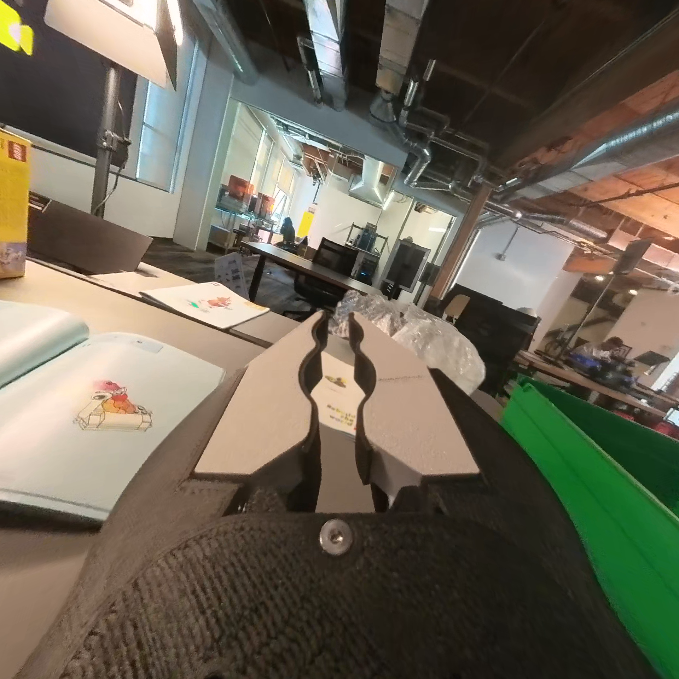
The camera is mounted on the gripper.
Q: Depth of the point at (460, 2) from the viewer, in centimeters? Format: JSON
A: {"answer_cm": 269.2}
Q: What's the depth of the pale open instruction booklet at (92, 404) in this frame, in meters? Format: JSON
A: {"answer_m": 0.178}
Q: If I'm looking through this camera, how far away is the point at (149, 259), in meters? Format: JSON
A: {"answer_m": 3.447}
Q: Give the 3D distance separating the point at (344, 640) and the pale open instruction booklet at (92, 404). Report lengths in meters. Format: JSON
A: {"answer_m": 0.208}
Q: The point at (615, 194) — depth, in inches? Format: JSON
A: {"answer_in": 168.9}
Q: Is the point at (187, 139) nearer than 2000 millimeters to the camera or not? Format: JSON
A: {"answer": false}
